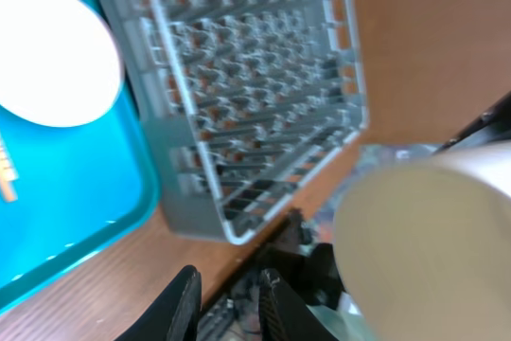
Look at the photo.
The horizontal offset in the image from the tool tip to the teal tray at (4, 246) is 20.6 cm left.
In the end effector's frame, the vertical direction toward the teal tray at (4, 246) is down.
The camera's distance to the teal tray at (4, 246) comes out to 27.7 cm.
